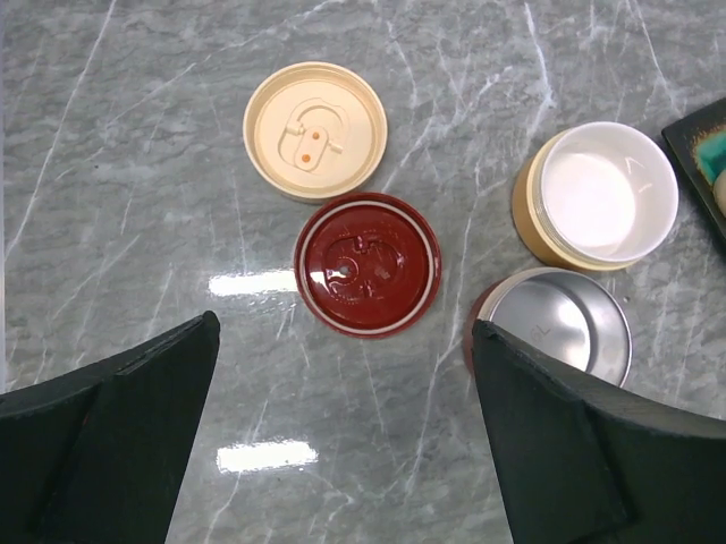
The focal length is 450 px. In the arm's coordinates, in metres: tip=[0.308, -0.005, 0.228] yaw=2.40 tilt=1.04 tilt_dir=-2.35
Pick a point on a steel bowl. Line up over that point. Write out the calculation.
Steel bowl: pixel (556, 308)
Spot straight below the gripper: (336, 337)
Error right in the picture ~ 0.180 m
Error up in the picture ~ 0.025 m
Picture right, in the arm's axes = (cos(yaw), sin(yaw)) = (cos(2.40), sin(2.40)) = (-0.737, 0.675)
Picture up, in the arm's axes = (-sin(yaw), cos(yaw)) = (-0.675, -0.737)
Move = error right * picture right + error up * picture up = 0.180 * (-0.737, 0.675) + 0.025 * (-0.675, -0.737) = (-0.150, 0.103) m
Target = tip + move = (0.308, -0.005) + (-0.150, 0.103) = (0.158, 0.098) m
Distance to move = sqrt((-0.150)**2 + 0.103**2) = 0.182 m
Lined up before the move (within 0.02 m)? 0.182 >= 0.02, so no
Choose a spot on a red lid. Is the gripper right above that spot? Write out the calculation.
Red lid: pixel (366, 252)
Spot straight below the gripper: (336, 337)
Error right in the picture ~ 0.024 m
Error up in the picture ~ 0.069 m
Picture right, in the arm's axes = (cos(yaw), sin(yaw)) = (cos(2.40), sin(2.40)) = (-0.737, 0.675)
Picture up, in the arm's axes = (-sin(yaw), cos(yaw)) = (-0.675, -0.737)
Move = error right * picture right + error up * picture up = 0.024 * (-0.737, 0.675) + 0.069 * (-0.675, -0.737) = (-0.064, -0.035) m
Target = tip + move = (0.308, -0.005) + (-0.064, -0.035) = (0.244, -0.040) m
Distance to move = sqrt((-0.064)**2 + (-0.035)**2) = 0.073 m
Lined up (within 0.02 m)? 0.073 >= 0.02, so no
